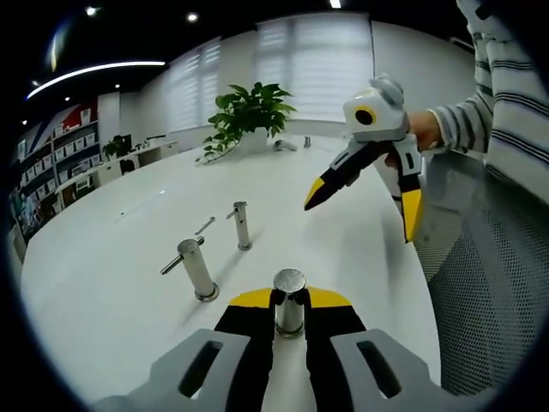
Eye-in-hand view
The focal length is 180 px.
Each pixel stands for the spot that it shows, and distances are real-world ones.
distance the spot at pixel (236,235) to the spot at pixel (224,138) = 0.604 m.
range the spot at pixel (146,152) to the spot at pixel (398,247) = 3.782 m.
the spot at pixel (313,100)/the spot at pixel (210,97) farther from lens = The spot at pixel (210,97).
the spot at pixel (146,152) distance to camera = 2.515 m.
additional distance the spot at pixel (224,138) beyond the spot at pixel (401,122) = 0.560 m.
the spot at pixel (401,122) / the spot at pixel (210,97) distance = 3.340 m.
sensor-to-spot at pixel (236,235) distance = 0.257 m.
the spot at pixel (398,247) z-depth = 0.226 m.
